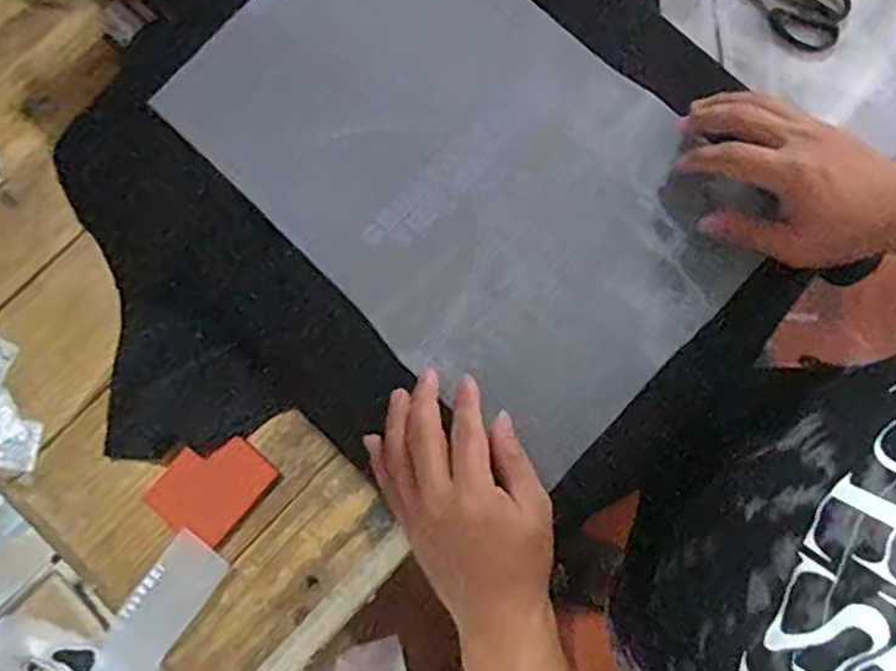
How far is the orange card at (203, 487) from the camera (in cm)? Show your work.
Endpoints: (248, 442), (171, 528)
True span ≈ 9.8 cm
Span in the image = √((248 − 171)² + (528 − 442)²) = 115 px
Focal length ≈ 720 px
Depth = focal length × true span ÷ span in the image = 720 × 9.8 ÷ 115 = 61.4 cm
